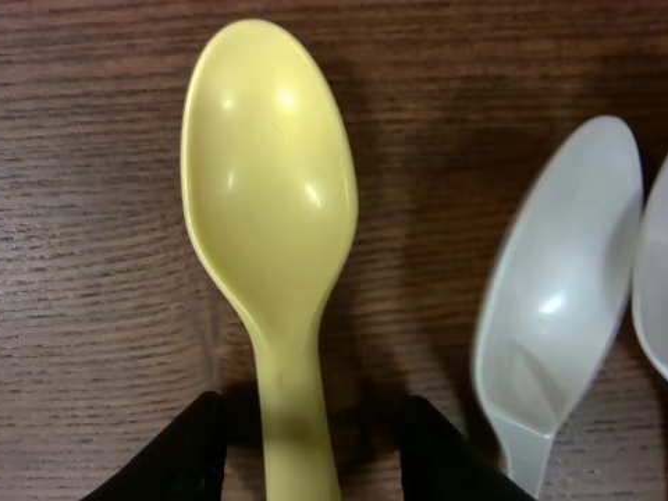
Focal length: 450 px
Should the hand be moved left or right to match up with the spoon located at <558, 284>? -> I'd say right.
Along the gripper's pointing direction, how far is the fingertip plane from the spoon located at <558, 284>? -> Approx. 0.007 m.
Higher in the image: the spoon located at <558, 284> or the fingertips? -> The spoon located at <558, 284> is higher in the image.
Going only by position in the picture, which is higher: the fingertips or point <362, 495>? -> The fingertips are higher in the picture.
